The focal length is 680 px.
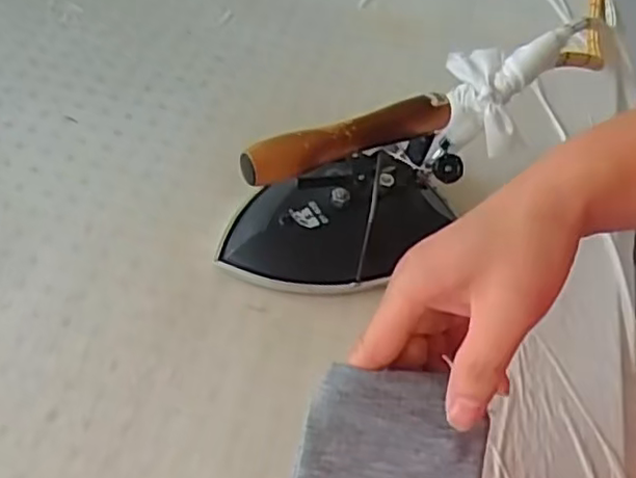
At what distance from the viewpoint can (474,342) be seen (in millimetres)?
318

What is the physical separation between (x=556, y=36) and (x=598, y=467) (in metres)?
0.34

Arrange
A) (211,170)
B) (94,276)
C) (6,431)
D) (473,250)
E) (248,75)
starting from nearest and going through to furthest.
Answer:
1. (473,250)
2. (6,431)
3. (94,276)
4. (211,170)
5. (248,75)

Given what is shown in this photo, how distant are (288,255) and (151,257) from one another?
0.385 ft

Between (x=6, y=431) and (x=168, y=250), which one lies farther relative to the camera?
(x=168, y=250)

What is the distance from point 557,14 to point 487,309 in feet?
2.25

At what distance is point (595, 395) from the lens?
51.3cm

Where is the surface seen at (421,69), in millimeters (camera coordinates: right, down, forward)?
(108, -178, 708)

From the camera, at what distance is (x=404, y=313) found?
333 millimetres

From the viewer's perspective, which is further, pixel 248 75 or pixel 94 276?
pixel 248 75

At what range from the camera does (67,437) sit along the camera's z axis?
45.6cm

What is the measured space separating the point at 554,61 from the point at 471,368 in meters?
0.36

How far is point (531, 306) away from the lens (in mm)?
315

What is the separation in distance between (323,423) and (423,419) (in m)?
0.05

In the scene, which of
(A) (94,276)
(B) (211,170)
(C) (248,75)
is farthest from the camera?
(C) (248,75)

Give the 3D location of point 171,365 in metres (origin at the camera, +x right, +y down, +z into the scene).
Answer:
(-0.108, 0.094, 0.502)

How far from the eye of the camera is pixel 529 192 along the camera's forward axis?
339mm

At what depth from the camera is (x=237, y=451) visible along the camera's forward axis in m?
0.46

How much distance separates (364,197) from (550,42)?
0.20 m

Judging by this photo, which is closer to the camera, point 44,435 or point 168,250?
point 44,435

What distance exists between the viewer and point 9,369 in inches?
18.85

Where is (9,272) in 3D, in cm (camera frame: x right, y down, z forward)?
(-24.7, 2.7, 54.2)

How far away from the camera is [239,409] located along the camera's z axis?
1.566ft
